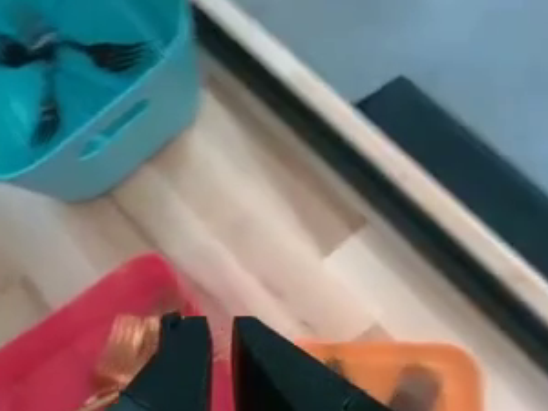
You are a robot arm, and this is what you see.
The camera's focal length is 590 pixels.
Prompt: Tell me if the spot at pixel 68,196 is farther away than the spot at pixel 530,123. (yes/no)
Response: no

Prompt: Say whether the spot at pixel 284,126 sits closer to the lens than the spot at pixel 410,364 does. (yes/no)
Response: no

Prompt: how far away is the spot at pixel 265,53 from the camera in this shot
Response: approximately 0.475 m

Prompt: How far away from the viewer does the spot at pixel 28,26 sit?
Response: approximately 0.515 m

